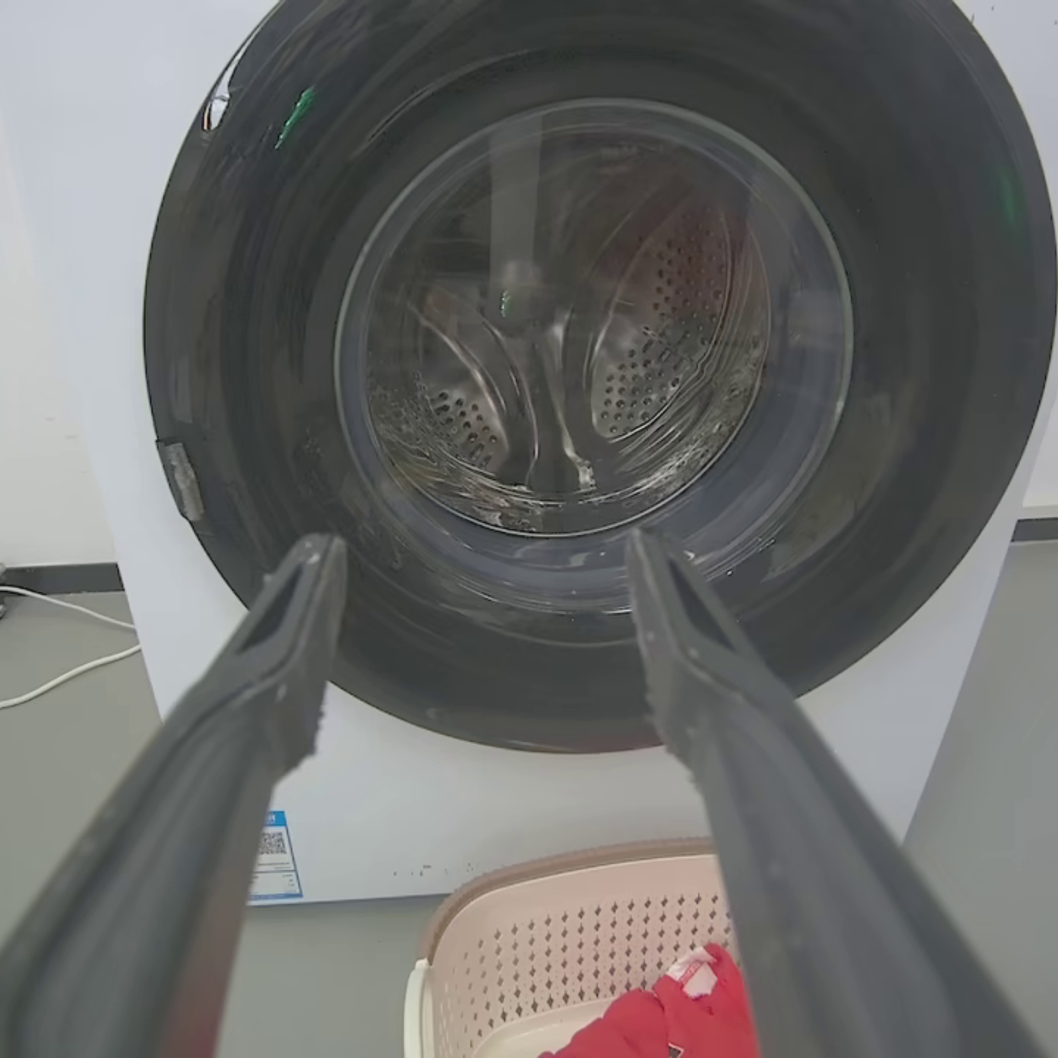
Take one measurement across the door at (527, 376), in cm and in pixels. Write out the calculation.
Physical size ≈ 48.3 cm
Opposite edges: (147, 376), (1044, 376)
Size in the image = 1044 - 147 = 897 px
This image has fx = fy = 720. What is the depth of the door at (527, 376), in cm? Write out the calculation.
Depth = focal length · physical size / size in the image = 720 · 48.3 / 897 = 38.8 cm
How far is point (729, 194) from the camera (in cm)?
39.8
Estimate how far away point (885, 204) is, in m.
0.363
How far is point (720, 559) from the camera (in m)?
0.478
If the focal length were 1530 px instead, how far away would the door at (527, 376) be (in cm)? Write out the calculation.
Depth = focal length · physical size / size in the image = 1530 · 48.3 / 897 = 82.4 cm
